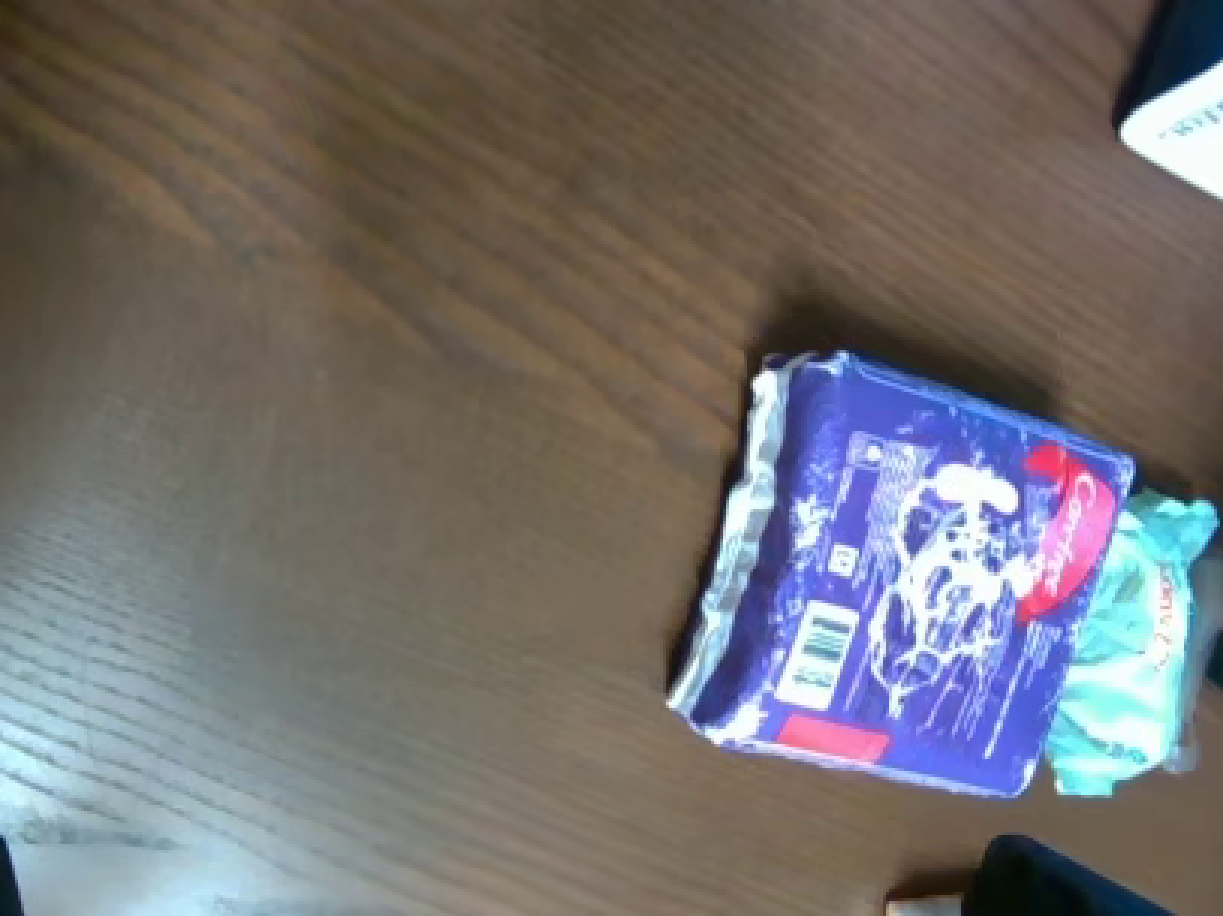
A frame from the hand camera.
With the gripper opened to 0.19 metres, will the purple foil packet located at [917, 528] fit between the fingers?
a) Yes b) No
a) Yes
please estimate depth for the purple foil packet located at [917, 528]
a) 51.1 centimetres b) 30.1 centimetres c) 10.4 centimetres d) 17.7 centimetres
b) 30.1 centimetres
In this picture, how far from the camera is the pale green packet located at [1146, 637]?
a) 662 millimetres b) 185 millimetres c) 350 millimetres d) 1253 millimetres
c) 350 millimetres
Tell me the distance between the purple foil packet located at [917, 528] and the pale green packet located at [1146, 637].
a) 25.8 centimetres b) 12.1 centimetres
b) 12.1 centimetres
